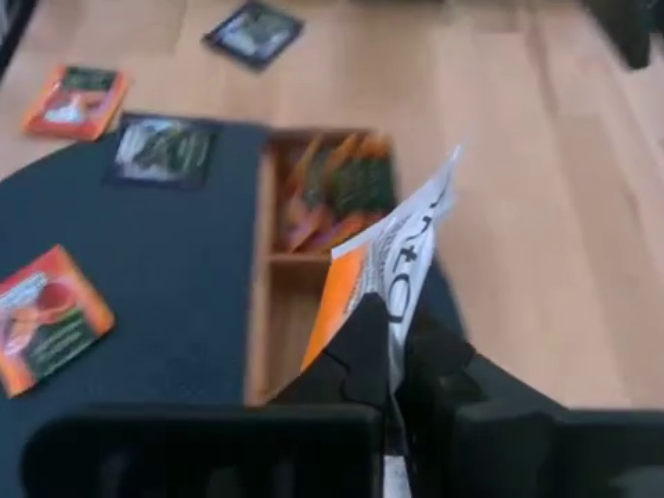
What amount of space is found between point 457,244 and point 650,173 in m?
0.181

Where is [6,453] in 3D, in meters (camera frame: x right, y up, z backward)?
(-0.181, -0.113, -0.253)

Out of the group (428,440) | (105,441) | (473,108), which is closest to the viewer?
(105,441)

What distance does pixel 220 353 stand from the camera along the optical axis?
0.937 ft

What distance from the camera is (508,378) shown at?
66 millimetres

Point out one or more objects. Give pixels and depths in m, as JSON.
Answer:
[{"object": "tray", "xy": [263, 299], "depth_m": 0.253}, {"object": "white-and-orange sachet", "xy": [394, 270], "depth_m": 0.104}]

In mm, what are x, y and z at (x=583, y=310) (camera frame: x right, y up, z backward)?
(174, -43, -306)

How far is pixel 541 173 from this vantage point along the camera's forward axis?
35.6 centimetres

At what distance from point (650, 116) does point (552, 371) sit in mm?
258

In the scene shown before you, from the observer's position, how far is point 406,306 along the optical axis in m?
0.094

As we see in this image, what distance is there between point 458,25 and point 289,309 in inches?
13.03

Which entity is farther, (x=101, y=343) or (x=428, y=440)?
(x=101, y=343)

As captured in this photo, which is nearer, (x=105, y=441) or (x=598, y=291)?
(x=105, y=441)

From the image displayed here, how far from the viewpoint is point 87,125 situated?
1.186ft

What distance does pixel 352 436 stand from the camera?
0.034 meters

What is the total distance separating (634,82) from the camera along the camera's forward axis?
403mm

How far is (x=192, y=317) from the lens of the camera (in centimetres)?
29.6

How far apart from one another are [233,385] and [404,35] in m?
0.348
